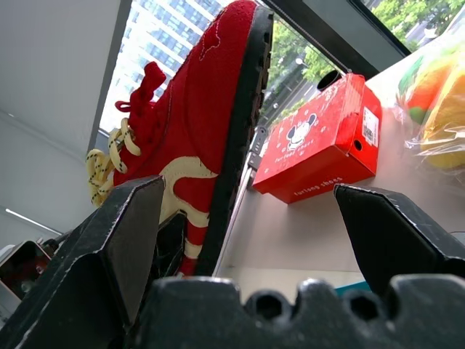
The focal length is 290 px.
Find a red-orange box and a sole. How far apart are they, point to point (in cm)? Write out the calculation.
Red-orange box: at (322, 147), depth ~ 39.6 cm
Sole: at (252, 81), depth ~ 12.5 cm
Difference in the image plane ~ 11.7 cm
Depth difference = 39.6 - 12.5 = 27.1 cm
Total distance = sqrt(difference in the image plane**2 + depth difference**2) = sqrt(11.7**2 + 27.1**2) = 29.5 cm
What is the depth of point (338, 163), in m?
0.407
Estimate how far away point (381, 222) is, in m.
0.074
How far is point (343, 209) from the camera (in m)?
0.100
